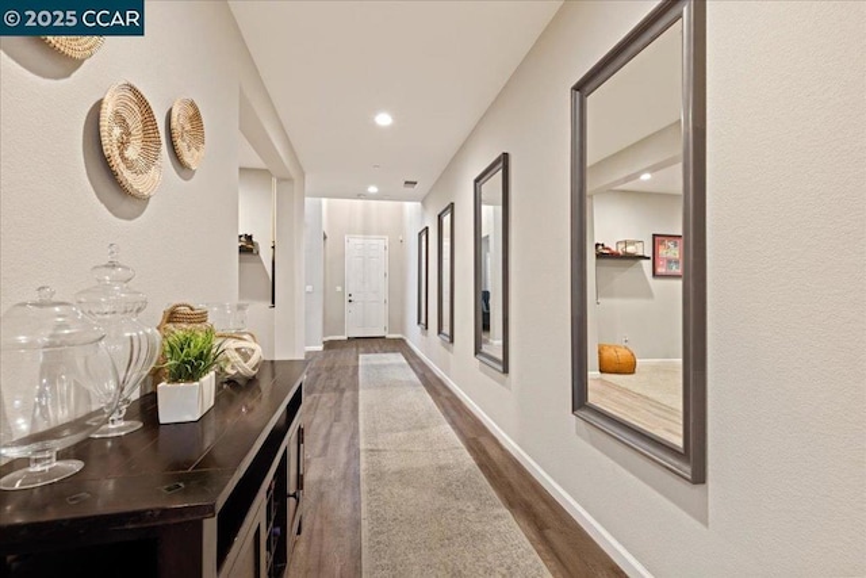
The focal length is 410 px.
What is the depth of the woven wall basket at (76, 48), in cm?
102.2
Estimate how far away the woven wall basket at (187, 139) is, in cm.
168.0
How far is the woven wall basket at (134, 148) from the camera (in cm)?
128.0
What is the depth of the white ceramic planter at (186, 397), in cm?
107.1
